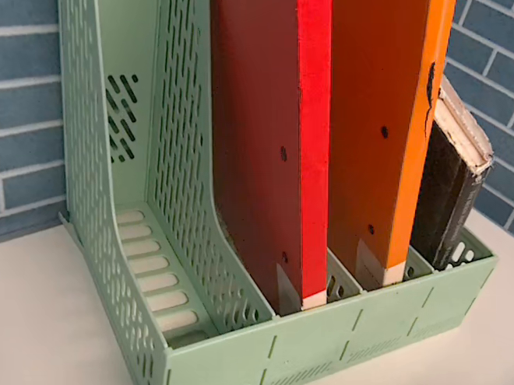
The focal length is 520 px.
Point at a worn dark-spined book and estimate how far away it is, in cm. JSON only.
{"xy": [460, 152], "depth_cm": 36.0}
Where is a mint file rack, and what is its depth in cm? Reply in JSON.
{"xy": [211, 353], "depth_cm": 34.3}
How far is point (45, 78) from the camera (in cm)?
44.4
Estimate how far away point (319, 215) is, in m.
0.33
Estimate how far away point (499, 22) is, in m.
0.68
